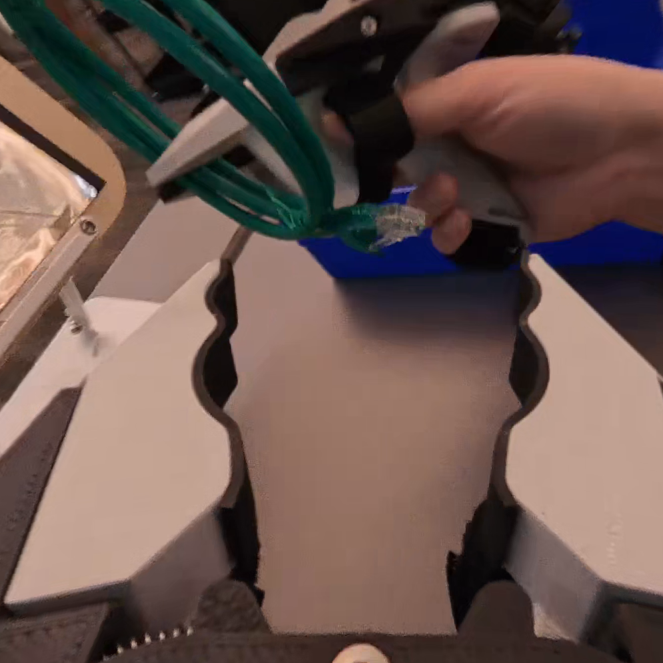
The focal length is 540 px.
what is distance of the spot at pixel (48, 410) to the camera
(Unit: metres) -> Roughly 0.091 metres
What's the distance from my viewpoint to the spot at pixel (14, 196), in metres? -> Roughly 0.401 metres
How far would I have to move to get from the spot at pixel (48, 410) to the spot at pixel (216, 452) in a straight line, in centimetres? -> Roughly 3.0 centimetres
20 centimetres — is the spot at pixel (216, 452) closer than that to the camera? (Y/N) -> Y
